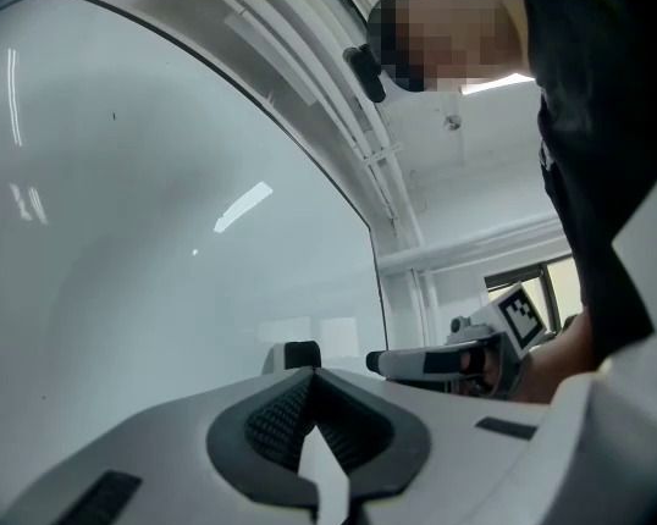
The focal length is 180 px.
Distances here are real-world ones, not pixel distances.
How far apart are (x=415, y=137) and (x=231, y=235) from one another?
8.380 feet

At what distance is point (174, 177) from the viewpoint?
14.9 cm

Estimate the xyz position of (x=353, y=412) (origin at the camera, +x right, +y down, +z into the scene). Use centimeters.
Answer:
(1.3, 6.7, 6.8)

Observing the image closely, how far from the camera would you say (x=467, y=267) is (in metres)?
1.969

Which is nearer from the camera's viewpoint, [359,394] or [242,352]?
[359,394]

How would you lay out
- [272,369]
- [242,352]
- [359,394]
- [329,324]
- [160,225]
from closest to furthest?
1. [359,394]
2. [160,225]
3. [242,352]
4. [272,369]
5. [329,324]

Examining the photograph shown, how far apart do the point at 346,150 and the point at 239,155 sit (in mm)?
2155

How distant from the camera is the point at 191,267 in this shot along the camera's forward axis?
0.148m

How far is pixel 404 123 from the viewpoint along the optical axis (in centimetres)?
178.2

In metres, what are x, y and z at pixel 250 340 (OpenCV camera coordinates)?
(-0.085, 0.085, 0.181)

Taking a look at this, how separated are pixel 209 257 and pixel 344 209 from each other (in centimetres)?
49.4

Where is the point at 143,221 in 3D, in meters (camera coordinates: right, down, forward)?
(-0.160, -0.040, 0.116)

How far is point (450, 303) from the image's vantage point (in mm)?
1920

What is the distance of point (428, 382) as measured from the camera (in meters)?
0.151

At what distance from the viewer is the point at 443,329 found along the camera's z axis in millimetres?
1840

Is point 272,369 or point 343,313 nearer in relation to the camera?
point 272,369

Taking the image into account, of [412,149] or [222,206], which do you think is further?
[412,149]

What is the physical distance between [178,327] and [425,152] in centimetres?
283.6

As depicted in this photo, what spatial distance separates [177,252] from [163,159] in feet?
0.353

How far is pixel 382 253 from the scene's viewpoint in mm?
2386

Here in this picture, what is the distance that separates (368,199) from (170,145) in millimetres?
2679

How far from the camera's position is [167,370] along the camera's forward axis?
4.01 inches

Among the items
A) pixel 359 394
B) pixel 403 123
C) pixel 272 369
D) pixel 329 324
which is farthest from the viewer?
pixel 403 123
